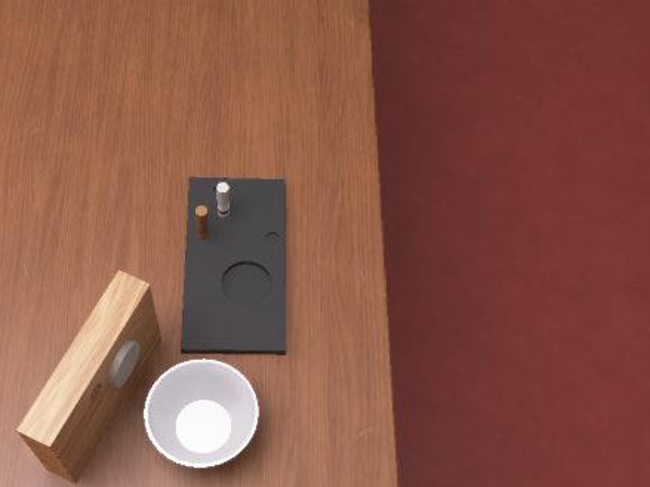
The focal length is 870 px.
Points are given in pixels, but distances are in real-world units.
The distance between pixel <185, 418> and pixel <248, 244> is 20 centimeters.
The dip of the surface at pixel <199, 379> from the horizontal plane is 60 degrees.
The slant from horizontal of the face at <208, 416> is 0 degrees.
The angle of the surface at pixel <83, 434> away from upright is 0 degrees.
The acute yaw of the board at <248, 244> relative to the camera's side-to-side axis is 89 degrees.
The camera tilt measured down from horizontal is 60 degrees.
